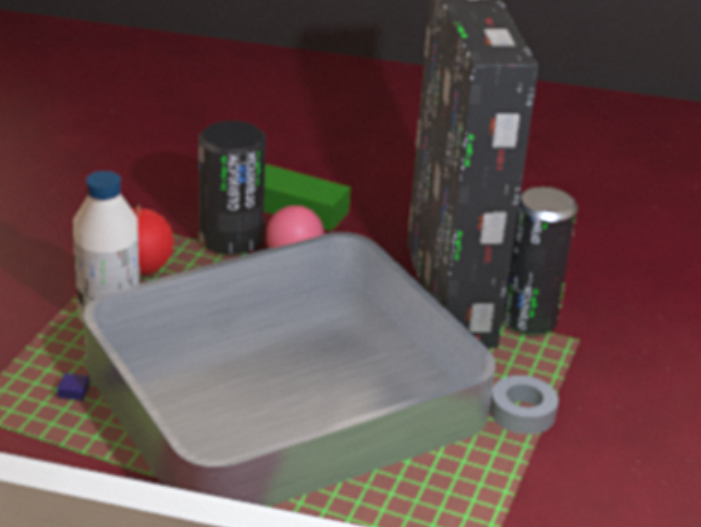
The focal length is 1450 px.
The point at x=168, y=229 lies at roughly 4.6 ft from the camera.
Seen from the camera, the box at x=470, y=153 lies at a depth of 4.0 ft.
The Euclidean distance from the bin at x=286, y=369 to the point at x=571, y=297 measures 1.0 ft.
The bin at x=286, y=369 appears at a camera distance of 4.2 ft.
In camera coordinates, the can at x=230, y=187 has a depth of 4.6 ft.
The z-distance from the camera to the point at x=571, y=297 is 4.7 ft.
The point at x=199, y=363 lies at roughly 4.2 ft from the camera.
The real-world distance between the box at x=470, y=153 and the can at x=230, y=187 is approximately 0.9 ft.
